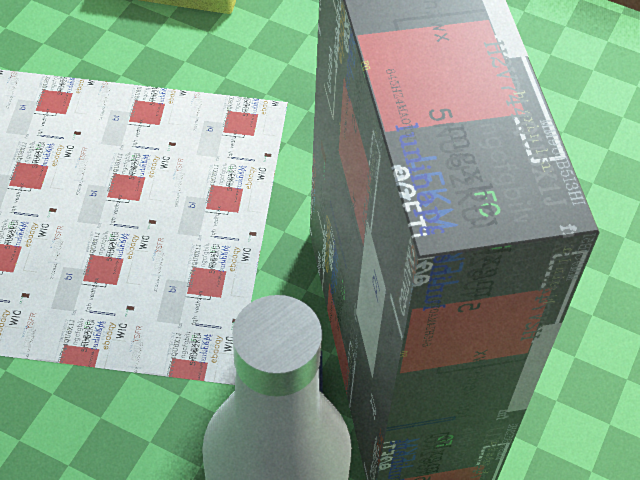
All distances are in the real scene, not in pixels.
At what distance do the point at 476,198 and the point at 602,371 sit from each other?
0.866 feet

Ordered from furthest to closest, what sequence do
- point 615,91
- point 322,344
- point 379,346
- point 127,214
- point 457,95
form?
point 615,91 > point 127,214 > point 322,344 > point 379,346 > point 457,95

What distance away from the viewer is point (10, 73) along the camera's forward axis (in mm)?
747

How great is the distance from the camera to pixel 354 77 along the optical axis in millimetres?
463

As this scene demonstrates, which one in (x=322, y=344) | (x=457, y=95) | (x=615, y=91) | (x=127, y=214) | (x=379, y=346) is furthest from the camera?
(x=615, y=91)

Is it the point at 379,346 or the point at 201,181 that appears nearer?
the point at 379,346

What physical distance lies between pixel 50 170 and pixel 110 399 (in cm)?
16.7

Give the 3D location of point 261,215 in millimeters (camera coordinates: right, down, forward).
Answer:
(-36, -15, 687)

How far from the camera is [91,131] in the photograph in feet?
2.365

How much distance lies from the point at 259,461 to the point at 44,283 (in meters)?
0.280

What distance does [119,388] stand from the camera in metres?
0.618

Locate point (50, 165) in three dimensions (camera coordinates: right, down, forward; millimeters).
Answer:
(-169, -47, 704)

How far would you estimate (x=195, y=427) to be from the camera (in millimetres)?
606

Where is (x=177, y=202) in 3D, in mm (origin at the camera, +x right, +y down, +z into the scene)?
(-88, -23, 691)

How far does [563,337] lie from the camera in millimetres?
645

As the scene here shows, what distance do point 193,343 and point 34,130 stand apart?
0.624 feet

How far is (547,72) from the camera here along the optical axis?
0.763 metres

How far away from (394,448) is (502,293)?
133mm

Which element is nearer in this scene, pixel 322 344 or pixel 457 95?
pixel 457 95

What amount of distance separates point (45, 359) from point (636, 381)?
332mm

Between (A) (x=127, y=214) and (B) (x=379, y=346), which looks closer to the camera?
(B) (x=379, y=346)

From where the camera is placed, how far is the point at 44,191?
0.693 metres

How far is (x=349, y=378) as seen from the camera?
600 mm
